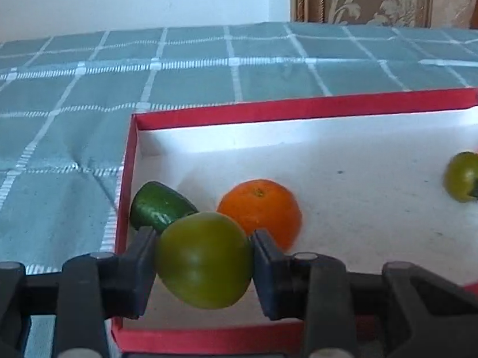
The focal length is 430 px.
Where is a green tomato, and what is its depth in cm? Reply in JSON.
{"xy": [203, 252], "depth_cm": 12.6}
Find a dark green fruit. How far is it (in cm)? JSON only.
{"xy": [158, 206], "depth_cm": 22.5}
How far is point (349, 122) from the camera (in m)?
0.325
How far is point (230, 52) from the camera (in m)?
0.531
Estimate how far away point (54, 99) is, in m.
0.426
